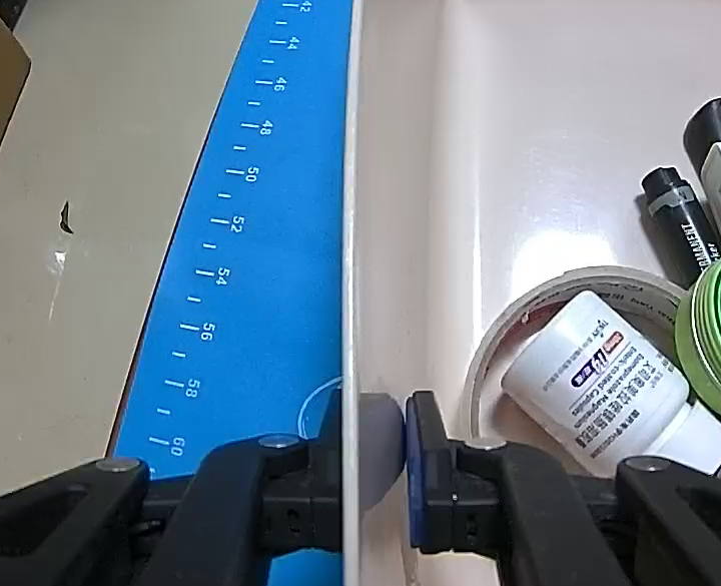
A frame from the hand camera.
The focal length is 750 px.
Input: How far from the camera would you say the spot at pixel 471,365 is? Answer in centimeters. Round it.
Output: Roughly 21 centimeters
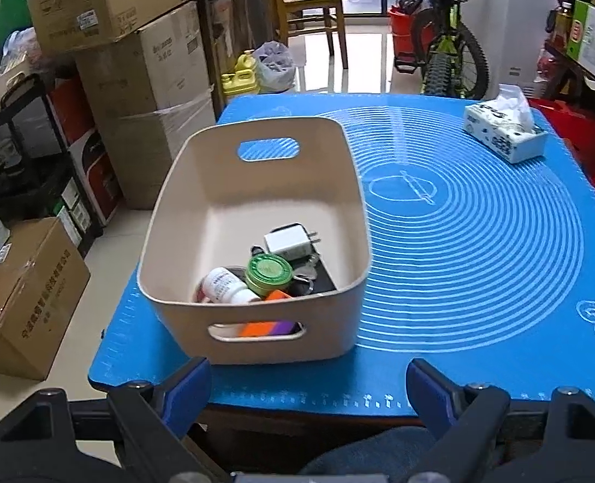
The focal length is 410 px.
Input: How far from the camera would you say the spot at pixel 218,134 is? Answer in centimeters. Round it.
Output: Roughly 52 centimeters
